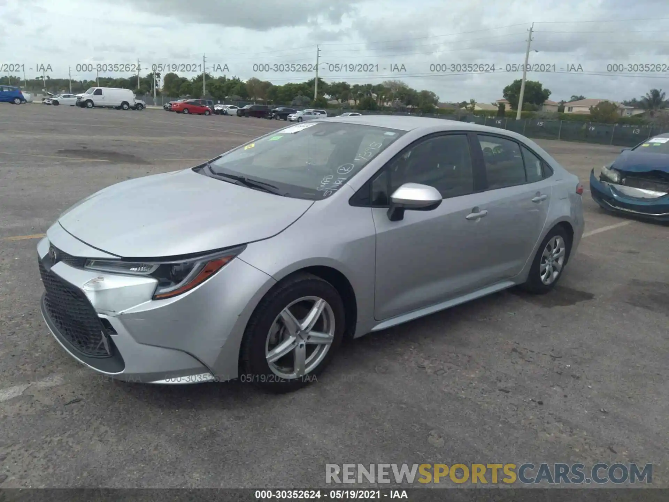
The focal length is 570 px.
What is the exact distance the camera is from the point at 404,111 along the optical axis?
64062 millimetres

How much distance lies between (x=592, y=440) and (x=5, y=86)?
5773 centimetres

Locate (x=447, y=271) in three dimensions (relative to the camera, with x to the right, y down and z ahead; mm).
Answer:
(819, 145, 4094)

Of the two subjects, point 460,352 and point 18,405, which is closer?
point 18,405

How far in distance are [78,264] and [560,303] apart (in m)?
4.12

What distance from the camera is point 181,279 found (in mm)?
2846

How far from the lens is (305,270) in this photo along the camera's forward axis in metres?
3.22

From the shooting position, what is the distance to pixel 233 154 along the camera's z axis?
15.0 ft

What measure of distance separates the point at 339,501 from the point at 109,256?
1.64 m

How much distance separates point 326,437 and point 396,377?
2.70 ft

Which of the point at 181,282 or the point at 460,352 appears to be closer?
the point at 181,282

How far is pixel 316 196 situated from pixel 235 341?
1045 millimetres

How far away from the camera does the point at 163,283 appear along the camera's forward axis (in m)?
2.83

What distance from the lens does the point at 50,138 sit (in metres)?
17.3

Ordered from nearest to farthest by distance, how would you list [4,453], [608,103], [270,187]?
[4,453]
[270,187]
[608,103]

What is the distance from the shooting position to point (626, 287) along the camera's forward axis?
5766 millimetres

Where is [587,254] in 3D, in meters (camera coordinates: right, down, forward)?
(3.12, 0.04, 6.98)

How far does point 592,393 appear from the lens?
3.62 m

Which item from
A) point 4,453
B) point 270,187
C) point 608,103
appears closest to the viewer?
point 4,453

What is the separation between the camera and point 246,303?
9.62ft

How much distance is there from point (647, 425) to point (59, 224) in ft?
12.1

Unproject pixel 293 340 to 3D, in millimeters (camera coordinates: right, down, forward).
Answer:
(-233, 513, 3244)

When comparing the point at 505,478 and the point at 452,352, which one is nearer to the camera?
the point at 505,478
